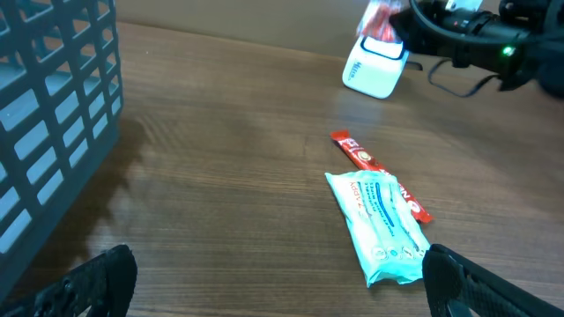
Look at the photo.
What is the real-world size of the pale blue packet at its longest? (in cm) My estimate is 11.5 cm.
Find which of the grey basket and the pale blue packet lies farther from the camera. The pale blue packet is deeper.
